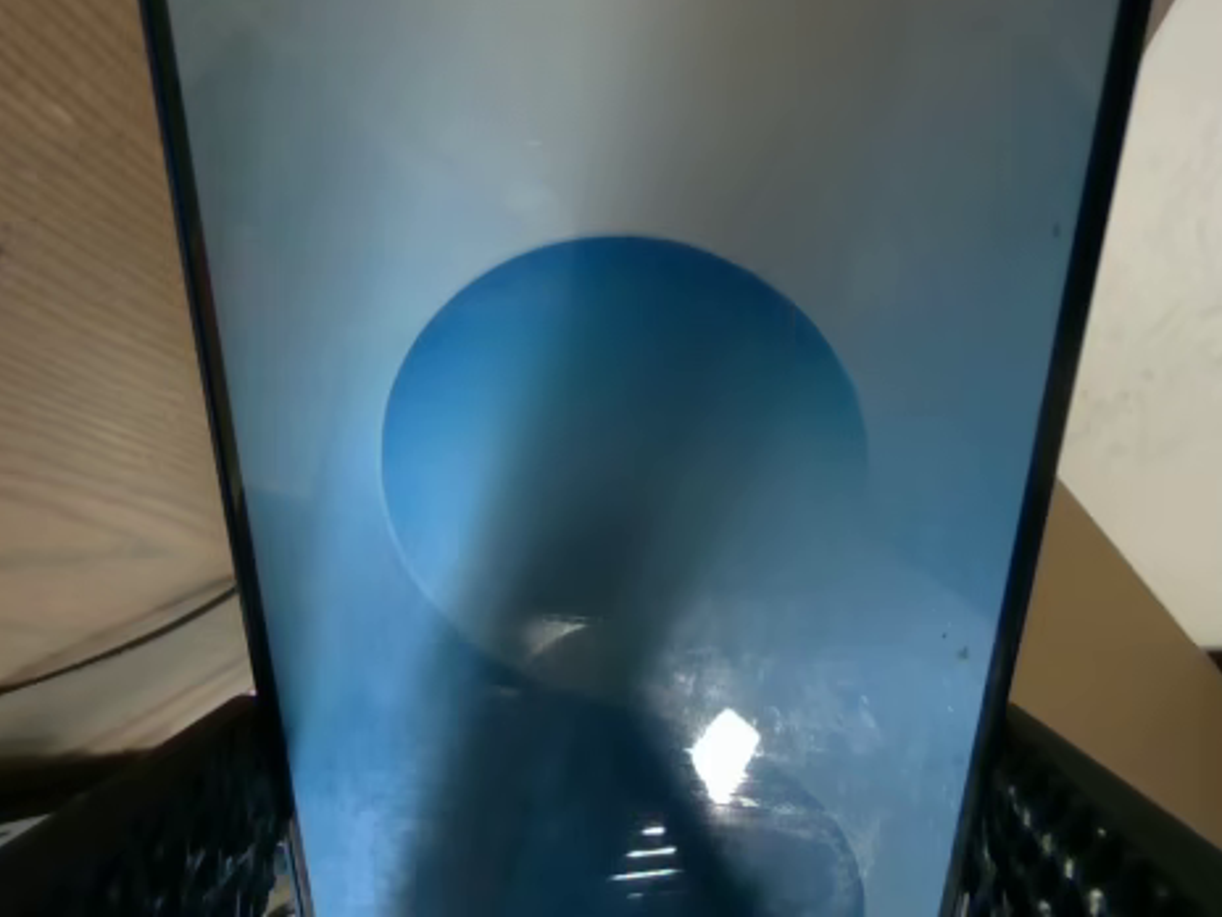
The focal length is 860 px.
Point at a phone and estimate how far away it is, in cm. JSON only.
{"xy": [641, 227], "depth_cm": 6.9}
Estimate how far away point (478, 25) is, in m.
0.064
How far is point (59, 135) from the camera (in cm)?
17.9
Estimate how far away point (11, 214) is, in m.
0.190
